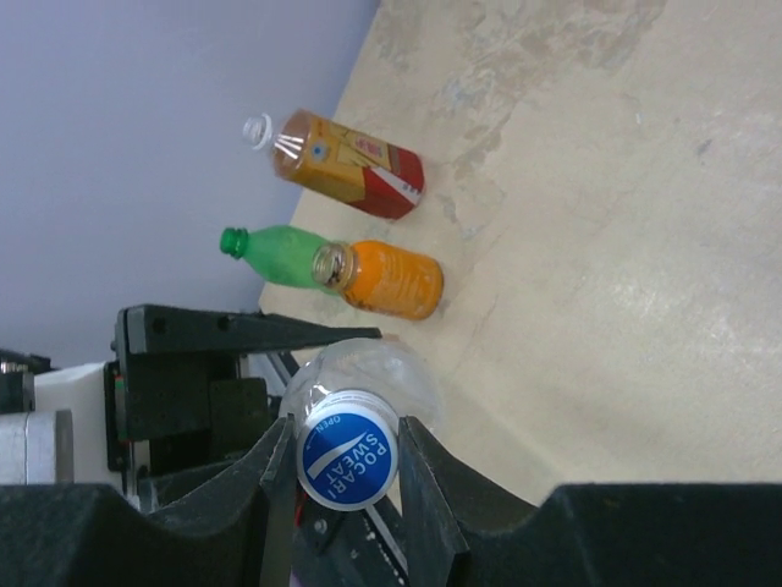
Making a collage where they overlap and the real depth order is kept, which of the small orange bottle near (385, 278) or the blue cap near (346, 439) goes behind?
=> the small orange bottle
If your eyes travel down the frame, which of the blue cap near (346, 439) or the small orange bottle near (385, 278) is the final one they meet?
=> the blue cap
